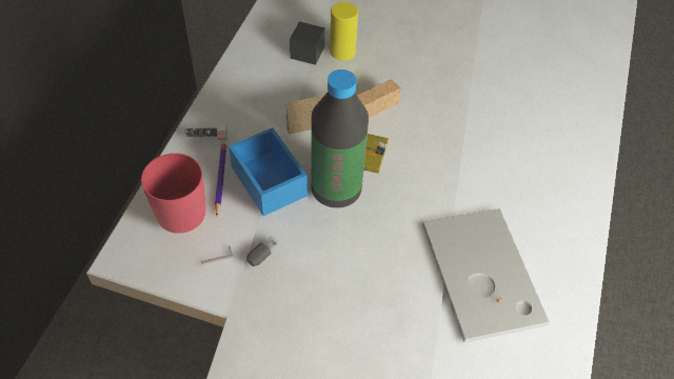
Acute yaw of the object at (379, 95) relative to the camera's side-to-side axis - 34 degrees
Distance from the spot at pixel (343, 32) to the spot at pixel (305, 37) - 2in
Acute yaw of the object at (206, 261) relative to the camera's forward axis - 71 degrees
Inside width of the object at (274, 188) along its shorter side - 2in
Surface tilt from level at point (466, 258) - 0 degrees
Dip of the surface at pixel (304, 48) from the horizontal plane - 89 degrees
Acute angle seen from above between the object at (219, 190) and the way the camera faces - 3 degrees
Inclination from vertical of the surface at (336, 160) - 0 degrees
